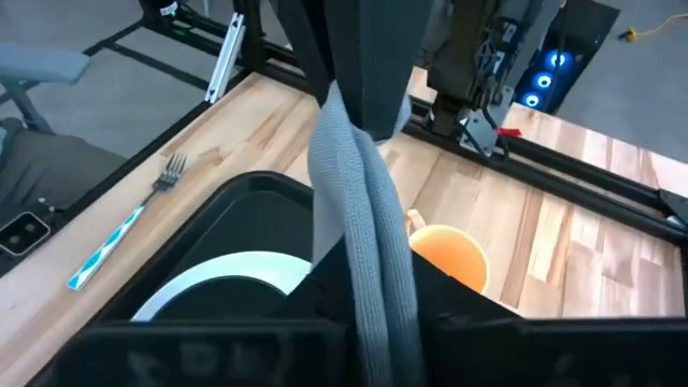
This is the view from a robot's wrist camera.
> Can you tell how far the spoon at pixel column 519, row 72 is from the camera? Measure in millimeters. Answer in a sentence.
The camera can't see the spoon from here.
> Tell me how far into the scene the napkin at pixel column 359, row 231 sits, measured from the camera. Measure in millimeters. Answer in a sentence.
I'd say 75 mm.
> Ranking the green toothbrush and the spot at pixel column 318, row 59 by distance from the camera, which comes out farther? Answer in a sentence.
I can't spot any green toothbrush.
